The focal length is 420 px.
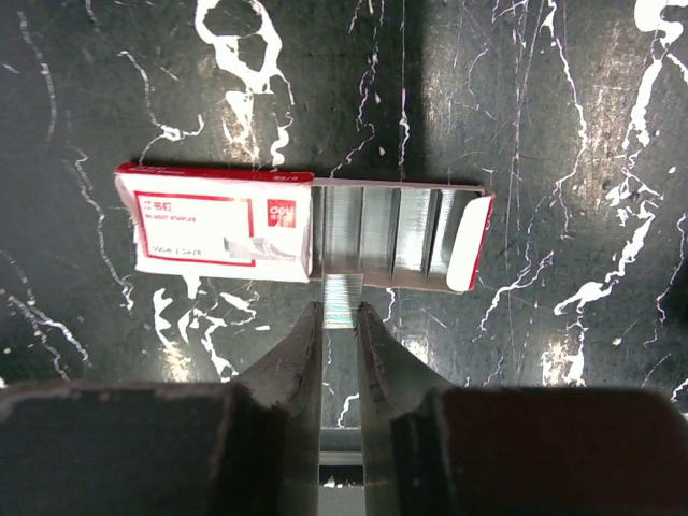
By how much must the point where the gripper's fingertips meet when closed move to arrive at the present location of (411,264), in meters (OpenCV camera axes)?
(0.026, -0.018, 0.011)

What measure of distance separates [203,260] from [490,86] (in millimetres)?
116

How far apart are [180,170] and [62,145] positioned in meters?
0.045

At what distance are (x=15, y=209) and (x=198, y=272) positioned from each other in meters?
0.078

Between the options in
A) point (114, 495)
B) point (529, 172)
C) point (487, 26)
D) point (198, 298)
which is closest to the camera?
point (114, 495)

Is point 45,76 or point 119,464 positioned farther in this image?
point 45,76

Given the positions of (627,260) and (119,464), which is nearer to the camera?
(119,464)

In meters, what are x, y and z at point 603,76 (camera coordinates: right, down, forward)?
(0.080, -0.058, 0.130)

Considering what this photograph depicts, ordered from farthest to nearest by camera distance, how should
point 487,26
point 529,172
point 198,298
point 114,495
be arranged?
1. point 198,298
2. point 529,172
3. point 487,26
4. point 114,495

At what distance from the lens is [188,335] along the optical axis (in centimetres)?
18.9

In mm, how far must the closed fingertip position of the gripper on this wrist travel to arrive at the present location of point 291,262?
28

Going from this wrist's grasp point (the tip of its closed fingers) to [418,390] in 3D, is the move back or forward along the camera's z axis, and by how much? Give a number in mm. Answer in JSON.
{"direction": "back", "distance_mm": 74}

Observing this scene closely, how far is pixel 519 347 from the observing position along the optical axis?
0.182 metres

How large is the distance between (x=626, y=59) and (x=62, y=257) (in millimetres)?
217

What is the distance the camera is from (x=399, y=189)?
0.146 m

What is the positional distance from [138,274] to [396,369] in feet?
0.430

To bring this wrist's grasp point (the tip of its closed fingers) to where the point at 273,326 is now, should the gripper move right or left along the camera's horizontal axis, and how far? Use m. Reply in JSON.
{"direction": "left", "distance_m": 0.031}

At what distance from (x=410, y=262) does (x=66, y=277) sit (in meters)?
0.145

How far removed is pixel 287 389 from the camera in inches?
3.00

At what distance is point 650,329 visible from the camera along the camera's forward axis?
0.571 feet

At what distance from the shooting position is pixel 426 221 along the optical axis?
0.151m

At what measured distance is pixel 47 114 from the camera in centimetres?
14.5

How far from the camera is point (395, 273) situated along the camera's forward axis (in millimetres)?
163

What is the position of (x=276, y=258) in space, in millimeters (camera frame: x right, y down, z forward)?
(-26, -1, 154)

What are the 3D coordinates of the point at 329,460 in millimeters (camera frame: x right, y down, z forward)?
(-10, 109, 231)

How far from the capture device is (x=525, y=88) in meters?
0.133

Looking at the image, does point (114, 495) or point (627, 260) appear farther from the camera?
point (627, 260)
